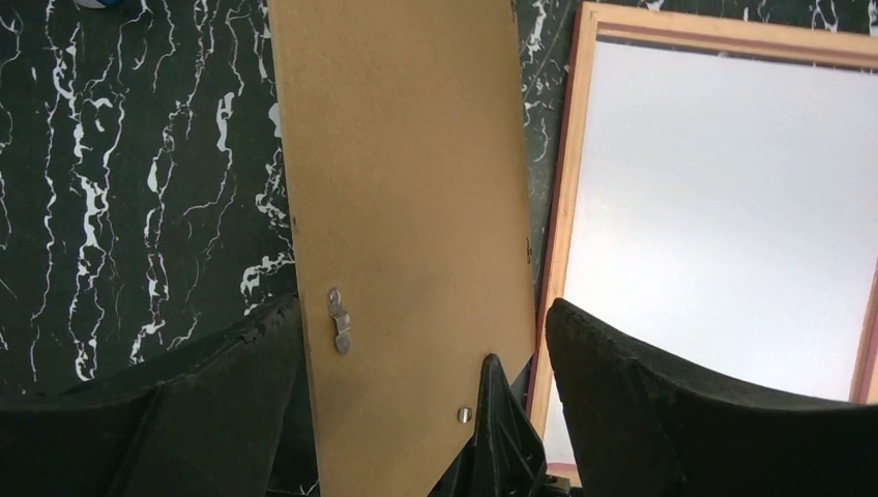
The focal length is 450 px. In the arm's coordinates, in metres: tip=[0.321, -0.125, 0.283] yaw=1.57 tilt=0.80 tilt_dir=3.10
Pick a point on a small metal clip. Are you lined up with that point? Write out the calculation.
Small metal clip: at (340, 315)
Where the gripper would land if lowered vertically: (420, 281)
Gap right in the image ≈ -0.029 m
Gap up in the image ≈ -0.005 m
Image right, in the arm's axes = (cos(yaw), sin(yaw)) = (cos(1.57), sin(1.57)) = (0.001, 1.000)
Image up, in the arm's axes = (-sin(yaw), cos(yaw)) = (-1.000, 0.001)
Move = gap right * image right + gap up * image up = -0.029 * (0.001, 1.000) + (-0.005) * (-1.000, 0.001) = (0.005, -0.029) m
Target = tip + move = (0.321, -0.125) + (0.005, -0.029) = (0.326, -0.154) m
Length of the move = sqrt(0.005^2 + (-0.029)^2) = 0.029 m
Lined up (within 0.02 m)? 0.029 >= 0.02, so no
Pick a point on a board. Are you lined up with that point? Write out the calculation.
Board: at (398, 67)
Where the gripper would land if lowered vertically: (420, 281)
Gap right in the image ≈ -0.010 m
Gap up in the image ≈ 0.095 m
Image right, in the arm's axes = (cos(yaw), sin(yaw)) = (cos(1.57), sin(1.57)) = (0.001, 1.000)
Image up, in the arm's axes = (-sin(yaw), cos(yaw)) = (-1.000, 0.001)
Move = gap right * image right + gap up * image up = -0.010 * (0.001, 1.000) + 0.095 * (-1.000, 0.001) = (-0.095, -0.010) m
Target = tip + move = (0.321, -0.125) + (-0.095, -0.010) = (0.226, -0.135) m
Length of the move = sqrt((-0.095)^2 + (-0.010)^2) = 0.096 m
Lined up (within 0.02 m)? 0.096 >= 0.02, so no
